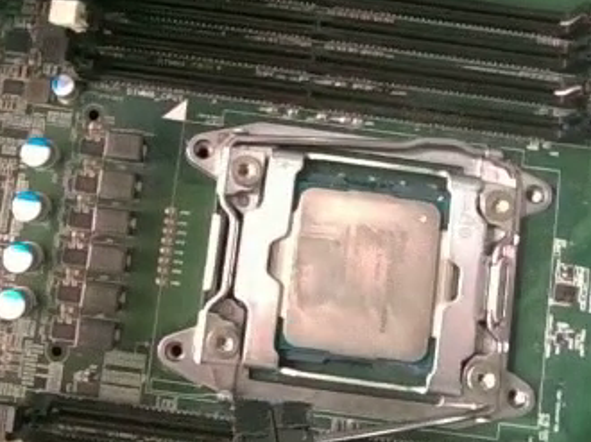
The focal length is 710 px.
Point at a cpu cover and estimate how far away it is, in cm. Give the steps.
Location: (242, 262)
Opposite edges: (206, 265), (512, 294)
Apparent size = √((512 − 206)² + (294 − 265)²) = 307 px
Real size ≈ 8.3 cm
Depth = focal length × real size / apparent size = 710 × 8.3 / 307 = 19.2 cm
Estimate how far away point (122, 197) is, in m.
0.19
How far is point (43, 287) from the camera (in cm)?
19.5
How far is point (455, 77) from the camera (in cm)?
20.1
